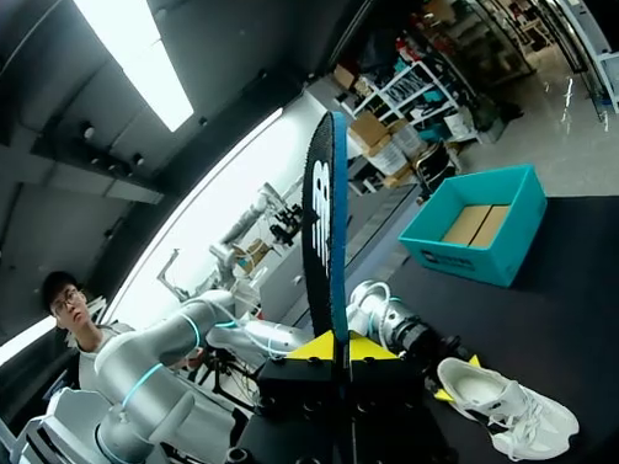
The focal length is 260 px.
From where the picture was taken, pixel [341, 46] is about 12 ft away.
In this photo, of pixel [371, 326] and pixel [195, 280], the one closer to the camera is pixel [371, 326].
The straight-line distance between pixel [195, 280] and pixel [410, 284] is 15 ft.
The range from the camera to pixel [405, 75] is 9 ft.
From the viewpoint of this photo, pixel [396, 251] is 3 ft away.
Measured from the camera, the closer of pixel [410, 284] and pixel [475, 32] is pixel [410, 284].
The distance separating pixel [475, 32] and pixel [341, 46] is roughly 9 ft.
